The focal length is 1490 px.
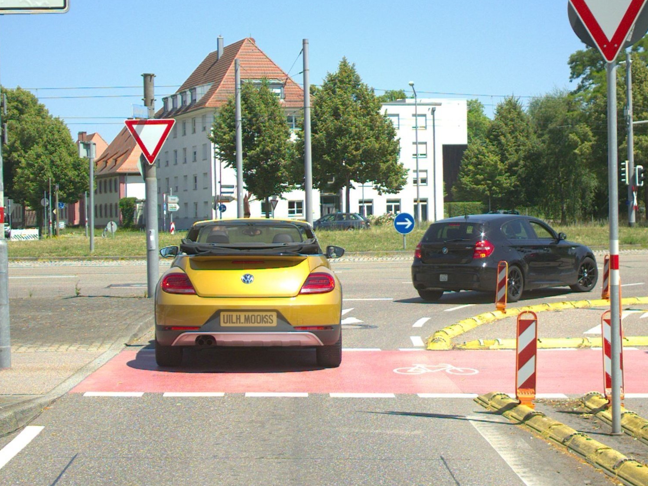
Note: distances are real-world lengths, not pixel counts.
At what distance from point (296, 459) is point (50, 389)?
4244 millimetres

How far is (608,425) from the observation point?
1076 centimetres

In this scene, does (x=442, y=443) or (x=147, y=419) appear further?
(x=147, y=419)

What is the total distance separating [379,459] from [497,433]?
4.72ft

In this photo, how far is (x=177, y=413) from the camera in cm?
1115

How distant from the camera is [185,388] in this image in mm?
12662

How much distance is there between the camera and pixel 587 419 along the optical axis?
11055 millimetres

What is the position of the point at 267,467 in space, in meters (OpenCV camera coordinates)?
(-0.33, 1.32, 8.78)

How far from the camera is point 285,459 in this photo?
30.0 feet

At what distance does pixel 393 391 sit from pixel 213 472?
4118 mm

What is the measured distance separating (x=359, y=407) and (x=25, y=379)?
357 centimetres

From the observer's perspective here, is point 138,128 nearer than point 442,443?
No

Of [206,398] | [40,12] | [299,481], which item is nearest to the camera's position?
[299,481]

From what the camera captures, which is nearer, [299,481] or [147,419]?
[299,481]

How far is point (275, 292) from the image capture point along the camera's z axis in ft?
44.2

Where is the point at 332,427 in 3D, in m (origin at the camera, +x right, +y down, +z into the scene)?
(0.06, 1.30, 10.51)

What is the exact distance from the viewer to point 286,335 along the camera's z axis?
13.4 metres

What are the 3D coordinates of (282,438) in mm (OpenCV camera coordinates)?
(-278, 1317, 10070)

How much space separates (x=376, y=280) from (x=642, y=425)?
66.7 feet

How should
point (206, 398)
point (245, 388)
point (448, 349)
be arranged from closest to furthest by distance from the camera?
point (206, 398), point (245, 388), point (448, 349)

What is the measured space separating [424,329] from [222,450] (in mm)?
9681

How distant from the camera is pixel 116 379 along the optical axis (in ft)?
44.0

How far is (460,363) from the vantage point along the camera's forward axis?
1497cm
